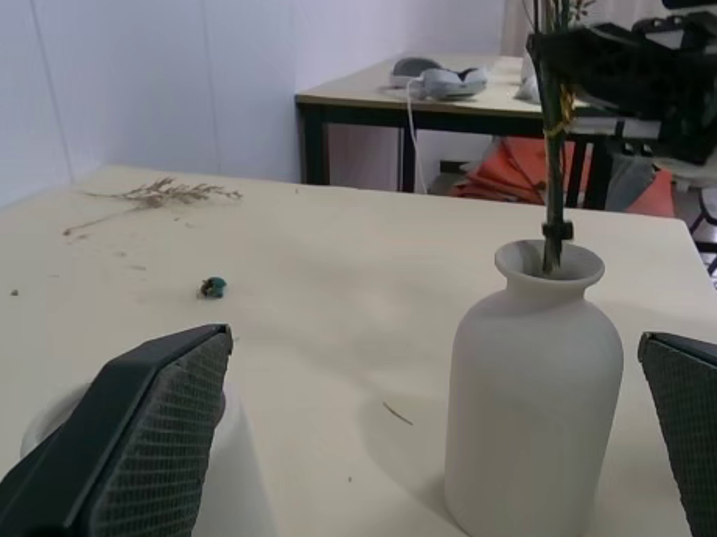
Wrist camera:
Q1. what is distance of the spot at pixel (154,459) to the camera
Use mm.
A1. 72 mm.

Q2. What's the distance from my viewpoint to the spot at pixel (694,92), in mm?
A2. 262 mm.

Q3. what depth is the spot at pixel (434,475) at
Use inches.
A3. 12.3 in.

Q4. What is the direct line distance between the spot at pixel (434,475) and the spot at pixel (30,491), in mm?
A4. 276 mm.

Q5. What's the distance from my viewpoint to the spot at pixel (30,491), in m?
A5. 0.061 m.

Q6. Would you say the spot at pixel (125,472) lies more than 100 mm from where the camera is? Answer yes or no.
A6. No.

